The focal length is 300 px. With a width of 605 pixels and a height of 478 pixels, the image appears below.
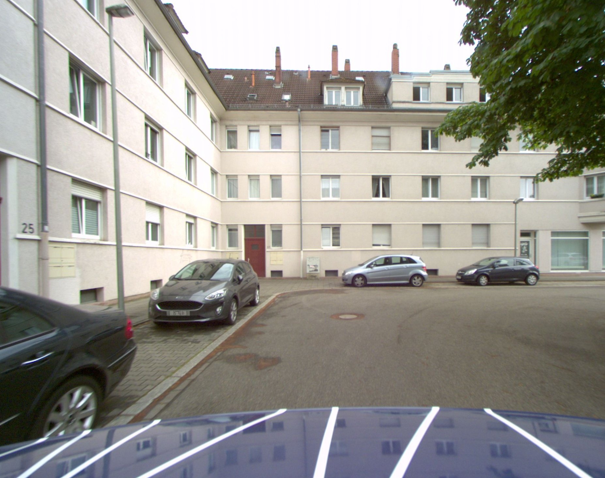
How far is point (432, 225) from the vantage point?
17.7m

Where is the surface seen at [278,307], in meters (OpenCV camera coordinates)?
(-0.74, 2.27, 9.80)

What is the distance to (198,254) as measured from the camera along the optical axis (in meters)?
15.3

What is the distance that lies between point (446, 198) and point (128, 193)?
16.2m

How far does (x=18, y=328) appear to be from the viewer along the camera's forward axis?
92.6 inches

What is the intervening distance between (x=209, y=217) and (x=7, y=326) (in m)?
14.9

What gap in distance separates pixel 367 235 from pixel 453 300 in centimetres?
850

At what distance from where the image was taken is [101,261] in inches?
352

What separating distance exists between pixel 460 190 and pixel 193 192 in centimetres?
1513

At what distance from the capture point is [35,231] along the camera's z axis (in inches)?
278

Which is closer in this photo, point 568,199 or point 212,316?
point 212,316

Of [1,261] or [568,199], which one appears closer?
[1,261]

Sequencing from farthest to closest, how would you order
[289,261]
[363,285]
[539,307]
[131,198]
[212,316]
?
[289,261]
[363,285]
[131,198]
[539,307]
[212,316]

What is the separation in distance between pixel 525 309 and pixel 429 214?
415 inches

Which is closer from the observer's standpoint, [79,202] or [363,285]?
[79,202]

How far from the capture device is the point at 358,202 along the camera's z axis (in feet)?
59.1

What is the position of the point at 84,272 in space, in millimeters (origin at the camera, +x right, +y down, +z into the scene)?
(-5515, 886, 8299)

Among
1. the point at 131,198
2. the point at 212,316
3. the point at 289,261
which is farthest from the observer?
the point at 289,261

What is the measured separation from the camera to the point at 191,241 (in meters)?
15.1

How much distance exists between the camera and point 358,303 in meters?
9.58

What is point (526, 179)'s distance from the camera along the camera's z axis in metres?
17.5

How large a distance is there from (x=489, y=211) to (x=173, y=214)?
57.2 ft

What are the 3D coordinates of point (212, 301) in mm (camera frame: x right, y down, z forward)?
(-1838, 1336, 6410)
